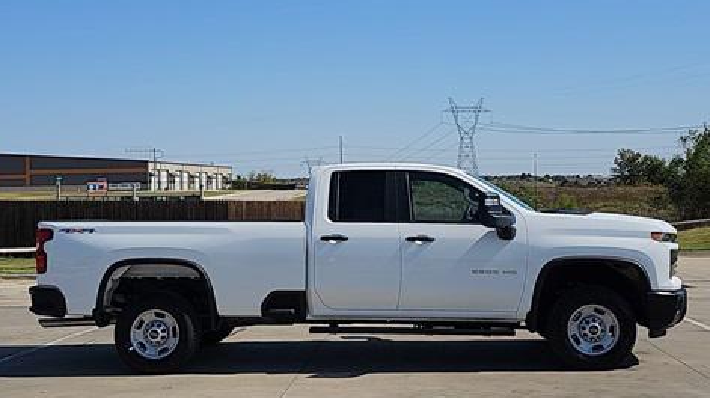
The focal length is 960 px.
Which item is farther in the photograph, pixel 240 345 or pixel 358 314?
pixel 240 345

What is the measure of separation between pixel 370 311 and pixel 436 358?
140 cm

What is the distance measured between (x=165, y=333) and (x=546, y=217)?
4.01m

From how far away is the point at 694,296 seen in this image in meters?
17.2

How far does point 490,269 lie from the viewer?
370 inches

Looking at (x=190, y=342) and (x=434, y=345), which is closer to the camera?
(x=190, y=342)

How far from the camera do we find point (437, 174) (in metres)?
9.77

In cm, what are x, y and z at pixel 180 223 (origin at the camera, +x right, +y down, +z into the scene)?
(-177, 25, 972)

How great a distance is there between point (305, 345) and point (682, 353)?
435 centimetres

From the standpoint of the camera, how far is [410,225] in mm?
9542

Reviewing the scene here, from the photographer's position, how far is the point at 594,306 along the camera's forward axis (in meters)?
9.49

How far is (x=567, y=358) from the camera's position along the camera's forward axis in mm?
9488

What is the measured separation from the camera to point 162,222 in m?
9.84

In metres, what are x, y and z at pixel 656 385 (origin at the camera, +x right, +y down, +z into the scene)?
(2.78, 1.72, 8.80)

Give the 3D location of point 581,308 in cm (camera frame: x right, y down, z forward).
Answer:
(225, 109, 948)

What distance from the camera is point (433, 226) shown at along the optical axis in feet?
31.2

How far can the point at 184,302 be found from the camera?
31.9ft

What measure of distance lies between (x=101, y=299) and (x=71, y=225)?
2.65 ft

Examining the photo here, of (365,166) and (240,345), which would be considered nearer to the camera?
(365,166)

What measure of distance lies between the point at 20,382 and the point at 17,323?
5320mm

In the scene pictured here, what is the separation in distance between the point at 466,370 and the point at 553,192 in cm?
4625
